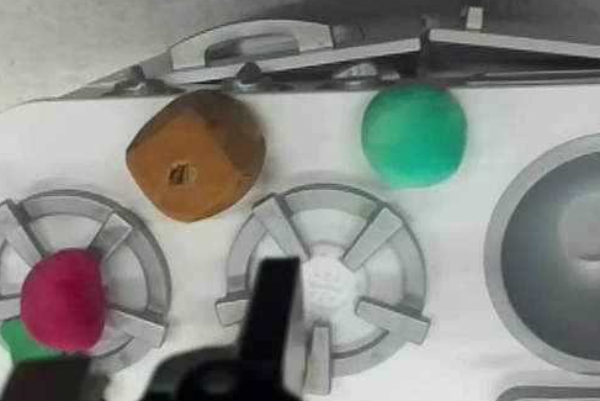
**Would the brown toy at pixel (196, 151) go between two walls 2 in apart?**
no

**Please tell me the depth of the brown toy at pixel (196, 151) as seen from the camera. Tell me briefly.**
The depth of the brown toy at pixel (196, 151) is 0.524 m.

